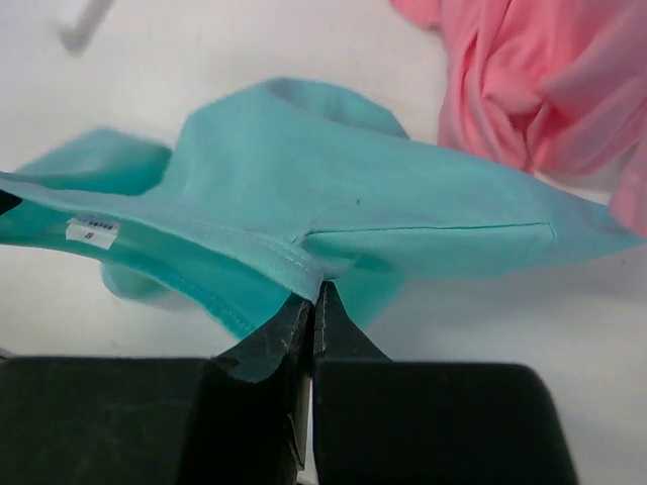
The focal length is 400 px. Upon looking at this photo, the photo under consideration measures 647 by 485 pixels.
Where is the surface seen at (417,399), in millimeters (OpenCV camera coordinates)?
(7, 13, 32)

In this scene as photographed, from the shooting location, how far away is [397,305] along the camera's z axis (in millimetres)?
340

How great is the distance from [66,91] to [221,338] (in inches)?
13.69

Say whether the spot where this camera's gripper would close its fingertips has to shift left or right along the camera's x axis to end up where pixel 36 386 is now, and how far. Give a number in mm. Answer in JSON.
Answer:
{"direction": "left", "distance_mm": 18}

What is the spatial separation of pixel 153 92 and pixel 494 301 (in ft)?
1.336

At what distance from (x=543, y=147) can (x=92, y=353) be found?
45.6 centimetres

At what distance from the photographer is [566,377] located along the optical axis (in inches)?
12.03

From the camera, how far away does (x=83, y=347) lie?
38.8cm

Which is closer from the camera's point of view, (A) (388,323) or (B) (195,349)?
(A) (388,323)

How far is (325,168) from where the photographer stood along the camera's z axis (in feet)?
0.803

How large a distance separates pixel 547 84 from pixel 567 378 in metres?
0.223

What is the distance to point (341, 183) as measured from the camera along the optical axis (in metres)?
0.233

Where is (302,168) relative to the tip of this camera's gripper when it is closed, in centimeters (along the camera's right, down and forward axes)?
(-1.3, -6.4, 9.9)

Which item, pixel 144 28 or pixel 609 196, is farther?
pixel 144 28

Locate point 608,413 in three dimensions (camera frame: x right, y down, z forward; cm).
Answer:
(20.8, 13.2, 29.6)

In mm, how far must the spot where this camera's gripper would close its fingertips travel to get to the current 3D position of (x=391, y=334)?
205

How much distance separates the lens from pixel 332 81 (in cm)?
39.4

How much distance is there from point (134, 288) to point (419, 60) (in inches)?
13.88

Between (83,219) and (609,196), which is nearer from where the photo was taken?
(83,219)

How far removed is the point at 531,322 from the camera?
31.8 cm

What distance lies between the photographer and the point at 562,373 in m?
0.307

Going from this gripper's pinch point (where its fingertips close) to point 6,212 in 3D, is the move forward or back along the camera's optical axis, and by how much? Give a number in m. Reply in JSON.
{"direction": "forward", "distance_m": 0.055}

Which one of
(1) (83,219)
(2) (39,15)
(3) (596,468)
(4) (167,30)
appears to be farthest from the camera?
(2) (39,15)

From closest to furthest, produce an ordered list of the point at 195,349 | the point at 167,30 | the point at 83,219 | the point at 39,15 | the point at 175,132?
the point at 83,219
the point at 195,349
the point at 175,132
the point at 167,30
the point at 39,15

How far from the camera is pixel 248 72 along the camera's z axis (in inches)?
16.31

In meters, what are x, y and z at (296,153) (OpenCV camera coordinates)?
(-0.023, -0.056, 0.258)

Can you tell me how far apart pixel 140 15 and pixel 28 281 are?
0.323m
